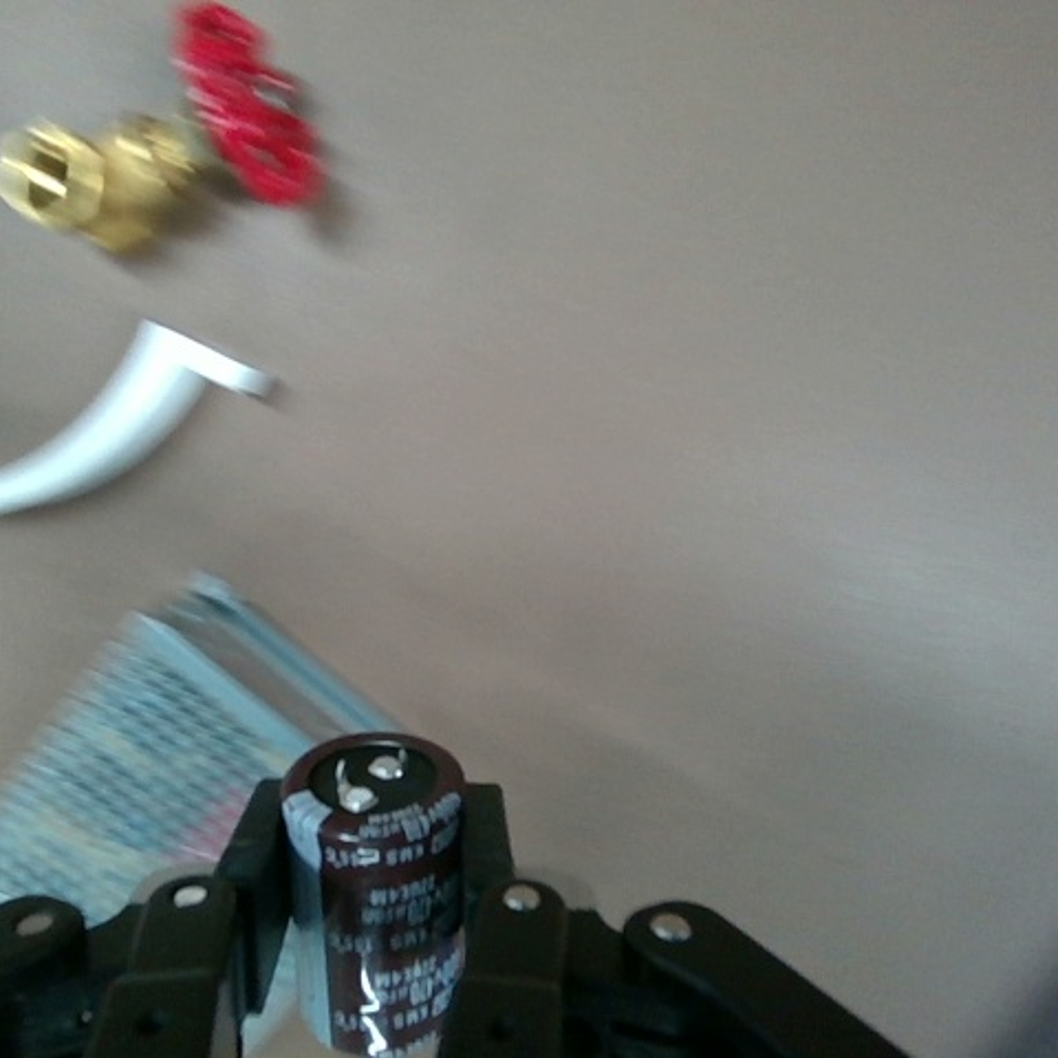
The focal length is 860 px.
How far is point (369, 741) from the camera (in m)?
0.153
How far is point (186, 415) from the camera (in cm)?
25.9
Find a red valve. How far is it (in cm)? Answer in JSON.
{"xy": [243, 98], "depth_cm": 20.4}
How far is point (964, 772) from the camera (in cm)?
26.0
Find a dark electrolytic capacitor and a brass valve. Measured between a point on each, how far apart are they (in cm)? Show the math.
Dark electrolytic capacitor: at (371, 803), depth ≈ 13.7 cm
Brass valve: at (111, 188), depth ≈ 22.2 cm
Gap in the image plane ≈ 15.3 cm
Depth gap = 22.2 - 13.7 = 8.5 cm
Distance = sqrt(gap in the image plane^2 + depth gap^2) = sqrt(15.3^2 + 8.5^2) = 17.5 cm
